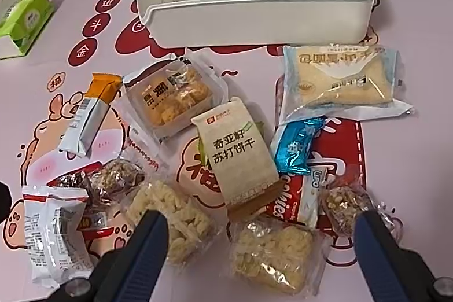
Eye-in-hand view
Give me the range from the camera to the white packet seen at column 52, row 240. Use m.
0.30
I need the width of the beige cracker pack seen at column 239, row 155. Use m.
0.06
please estimate depth for the cake pack seen at column 337, row 78
Use m.
0.38
